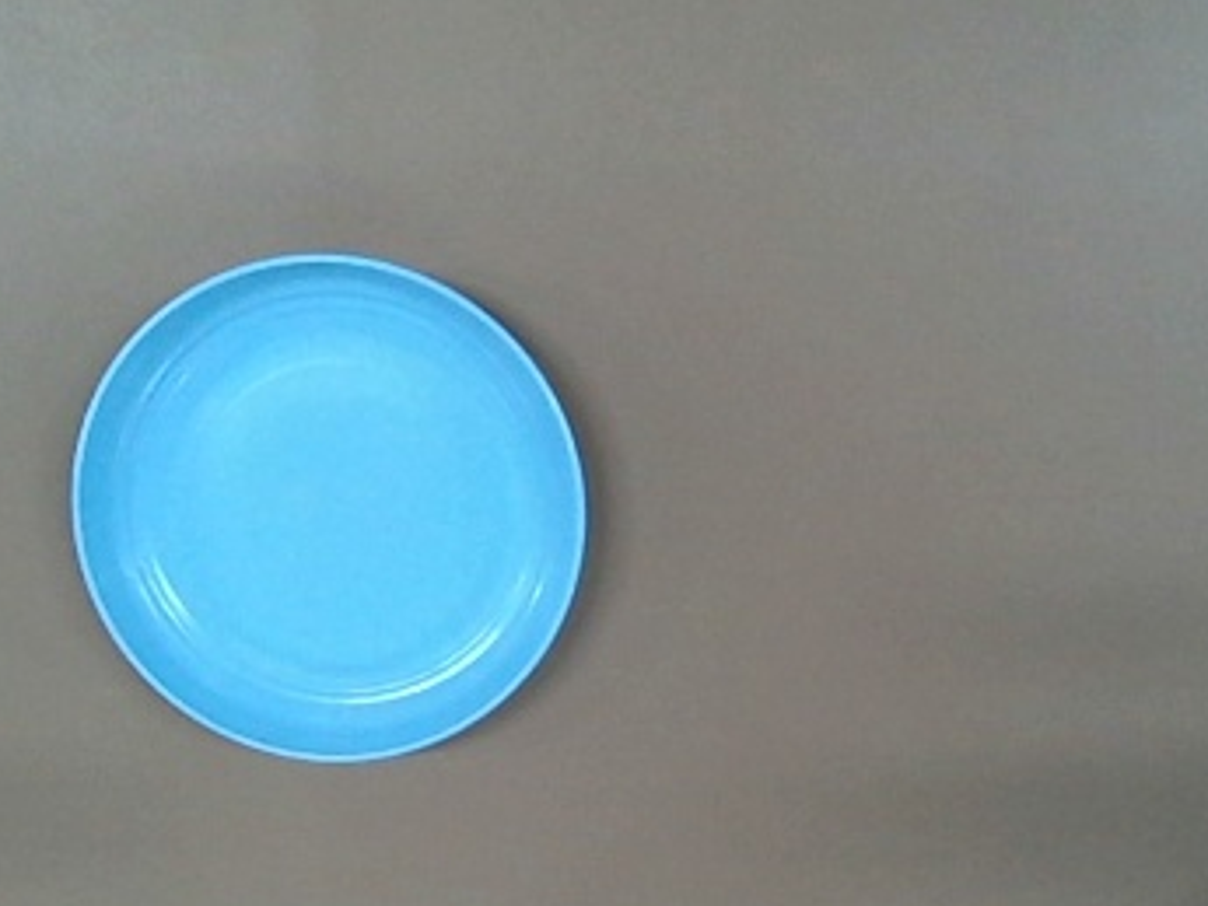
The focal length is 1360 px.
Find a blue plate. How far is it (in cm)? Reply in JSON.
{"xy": [330, 473], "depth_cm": 54.3}
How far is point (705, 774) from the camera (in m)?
0.570
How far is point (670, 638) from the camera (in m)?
0.559
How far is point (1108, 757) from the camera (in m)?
0.563
